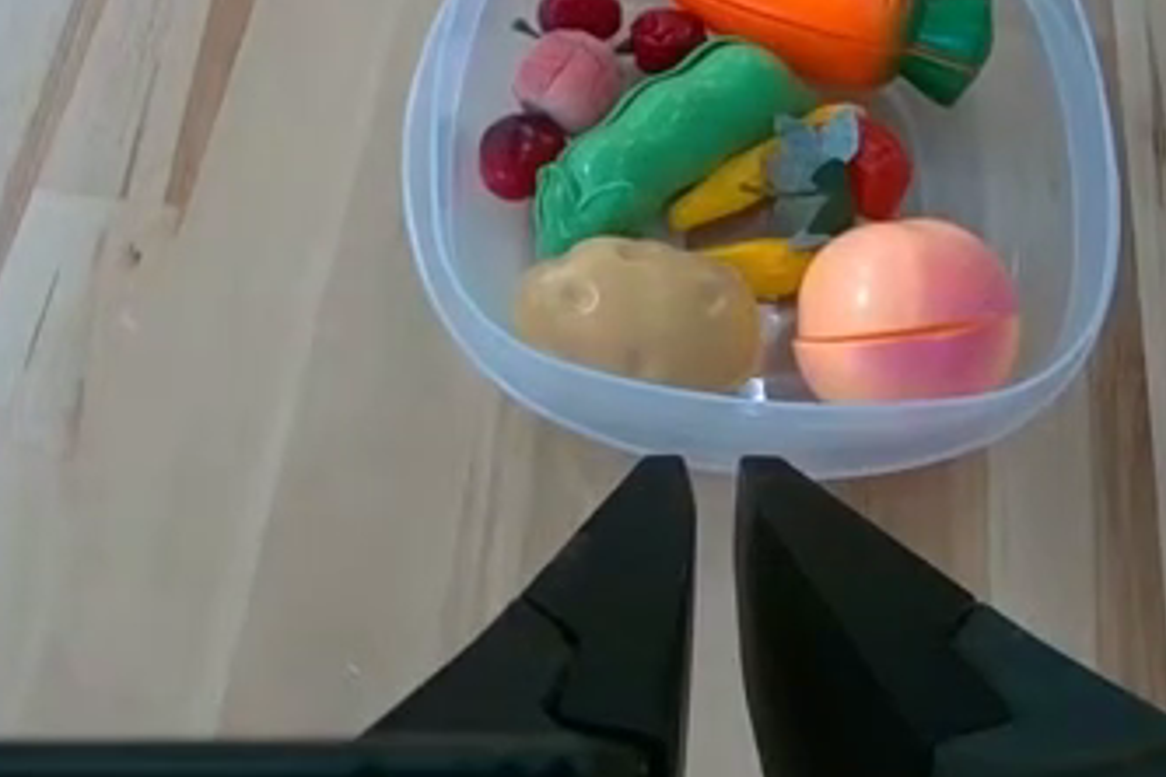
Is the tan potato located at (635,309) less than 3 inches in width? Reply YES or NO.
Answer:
YES.
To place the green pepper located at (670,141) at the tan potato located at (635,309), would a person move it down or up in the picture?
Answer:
down
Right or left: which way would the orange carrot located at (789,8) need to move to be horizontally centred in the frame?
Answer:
left
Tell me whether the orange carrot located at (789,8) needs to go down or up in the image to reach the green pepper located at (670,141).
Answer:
down
